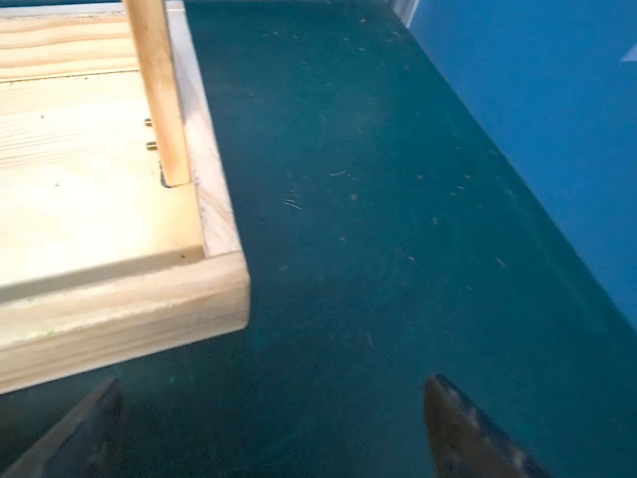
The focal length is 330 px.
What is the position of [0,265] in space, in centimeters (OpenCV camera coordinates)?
(-17.7, 1.4, 16.2)

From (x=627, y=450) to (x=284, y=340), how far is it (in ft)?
0.59

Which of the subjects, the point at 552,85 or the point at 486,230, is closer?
the point at 486,230

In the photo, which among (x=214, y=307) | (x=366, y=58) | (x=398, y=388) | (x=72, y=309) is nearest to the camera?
(x=72, y=309)

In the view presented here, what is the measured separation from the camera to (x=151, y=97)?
15.4 cm

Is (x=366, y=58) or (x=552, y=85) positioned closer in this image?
(x=552, y=85)

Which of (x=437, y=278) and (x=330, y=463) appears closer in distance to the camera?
(x=330, y=463)

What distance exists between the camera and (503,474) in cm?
7.7

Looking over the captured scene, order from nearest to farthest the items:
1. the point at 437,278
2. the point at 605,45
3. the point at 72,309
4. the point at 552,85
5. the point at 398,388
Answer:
the point at 72,309 < the point at 398,388 < the point at 437,278 < the point at 605,45 < the point at 552,85

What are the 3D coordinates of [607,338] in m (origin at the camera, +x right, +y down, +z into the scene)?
(0.171, 0.055, 0.236)

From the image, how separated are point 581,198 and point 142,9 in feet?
1.05

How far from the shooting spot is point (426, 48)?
42.7 cm

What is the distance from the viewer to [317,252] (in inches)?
8.54

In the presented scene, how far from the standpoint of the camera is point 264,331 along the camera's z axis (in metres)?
0.18

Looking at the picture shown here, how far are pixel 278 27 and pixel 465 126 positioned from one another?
214 mm

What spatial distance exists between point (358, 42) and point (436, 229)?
0.738 feet

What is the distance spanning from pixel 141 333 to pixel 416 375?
14.4 centimetres

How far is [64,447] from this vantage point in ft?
0.22

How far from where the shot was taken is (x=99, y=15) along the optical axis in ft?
0.73

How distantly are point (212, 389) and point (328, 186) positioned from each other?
0.15 meters

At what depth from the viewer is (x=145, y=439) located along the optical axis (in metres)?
0.15

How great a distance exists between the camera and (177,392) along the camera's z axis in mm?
160

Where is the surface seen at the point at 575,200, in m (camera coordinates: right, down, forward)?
(0.195, -0.030, 0.289)
